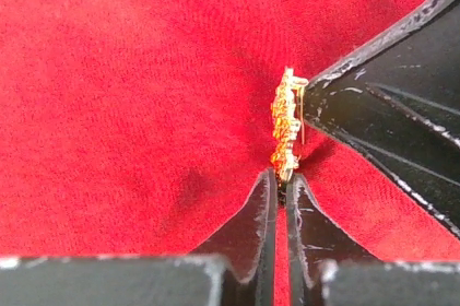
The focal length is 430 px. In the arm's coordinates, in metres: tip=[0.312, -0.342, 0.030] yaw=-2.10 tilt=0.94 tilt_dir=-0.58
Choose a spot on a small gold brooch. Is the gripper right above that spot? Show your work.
Small gold brooch: at (290, 90)
Spot straight below the gripper: (280, 182)
Error right in the image ≈ 0.002 m
Error up in the image ≈ 0.032 m
Image right, in the arm's axes = (cos(yaw), sin(yaw)) = (cos(-2.10), sin(-2.10)) = (-0.505, -0.863)
Image up, in the arm's axes = (-sin(yaw), cos(yaw)) = (0.863, -0.505)
Move = error right × image right + error up × image up = 0.002 × (-0.505, -0.863) + 0.032 × (0.863, -0.505) = (0.027, -0.018) m
Goal = tip + move = (0.312, -0.342) + (0.027, -0.018) = (0.339, -0.360) m
Distance to move = √(0.027² + (-0.018)²) = 0.032 m
Lined up (within 0.02 m)? 0.032 ≥ 0.02, so no
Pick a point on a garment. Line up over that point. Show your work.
Garment: at (125, 11)
Spot straight below the gripper: (280, 182)
Error right in the image ≈ -0.059 m
Error up in the image ≈ 0.066 m
Image right, in the arm's axes = (cos(yaw), sin(yaw)) = (cos(-2.10), sin(-2.10)) = (-0.505, -0.863)
Image up, in the arm's axes = (-sin(yaw), cos(yaw)) = (0.863, -0.505)
Move = error right × image right + error up × image up = -0.059 × (-0.505, -0.863) + 0.066 × (0.863, -0.505) = (0.087, 0.018) m
Goal = tip + move = (0.312, -0.342) + (0.087, 0.018) = (0.399, -0.324) m
Distance to move = √(0.087² + 0.018²) = 0.089 m
Lined up before the move (within 0.02 m)? 0.089 ≥ 0.02, so no
